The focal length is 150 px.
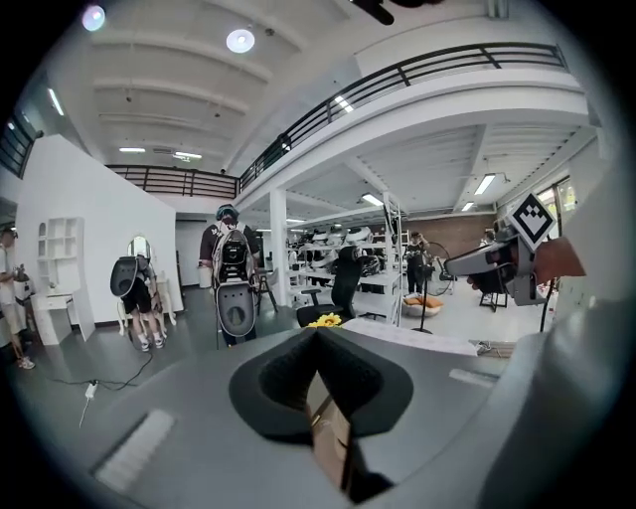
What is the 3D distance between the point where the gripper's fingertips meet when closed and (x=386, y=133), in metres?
1.97

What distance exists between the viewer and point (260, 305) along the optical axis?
2909mm

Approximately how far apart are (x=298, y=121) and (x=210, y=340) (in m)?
4.08

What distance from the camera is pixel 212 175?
381.7cm

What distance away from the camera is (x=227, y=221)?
1.29 m

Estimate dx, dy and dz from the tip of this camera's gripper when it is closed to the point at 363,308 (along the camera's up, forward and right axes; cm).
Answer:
(-66.8, 171.6, 57.8)

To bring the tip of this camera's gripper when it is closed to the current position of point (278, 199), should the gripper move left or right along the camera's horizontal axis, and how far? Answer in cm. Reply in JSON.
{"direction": "left", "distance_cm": 77.7}

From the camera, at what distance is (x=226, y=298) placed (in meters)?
1.16

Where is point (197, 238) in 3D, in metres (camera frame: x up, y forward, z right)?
(0.489, 4.191, -3.993)

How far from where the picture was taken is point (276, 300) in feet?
9.72

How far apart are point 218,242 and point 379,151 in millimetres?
2598

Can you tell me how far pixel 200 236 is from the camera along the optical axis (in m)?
4.25

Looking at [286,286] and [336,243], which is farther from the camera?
[286,286]

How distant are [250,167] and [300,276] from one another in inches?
139.49

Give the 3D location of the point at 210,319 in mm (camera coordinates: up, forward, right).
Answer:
(-1219, 2260, -1957)

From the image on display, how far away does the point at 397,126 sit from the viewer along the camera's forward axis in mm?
1211

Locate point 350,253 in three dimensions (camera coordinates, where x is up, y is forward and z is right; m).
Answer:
(-0.002, 1.466, 0.323)

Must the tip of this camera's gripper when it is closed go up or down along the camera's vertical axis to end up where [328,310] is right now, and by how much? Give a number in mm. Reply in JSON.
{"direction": "down", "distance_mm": 427}

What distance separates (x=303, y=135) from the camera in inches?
96.71

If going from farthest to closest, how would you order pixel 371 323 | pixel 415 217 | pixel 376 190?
pixel 415 217 > pixel 376 190 > pixel 371 323

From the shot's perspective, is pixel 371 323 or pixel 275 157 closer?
pixel 371 323

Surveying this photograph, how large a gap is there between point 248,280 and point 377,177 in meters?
3.14

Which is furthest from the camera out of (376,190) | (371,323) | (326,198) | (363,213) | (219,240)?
(326,198)

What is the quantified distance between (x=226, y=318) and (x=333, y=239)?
1.59 meters

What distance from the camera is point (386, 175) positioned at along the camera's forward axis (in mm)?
2883

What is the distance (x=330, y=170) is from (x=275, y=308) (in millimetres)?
2816

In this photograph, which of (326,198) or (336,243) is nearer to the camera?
(336,243)
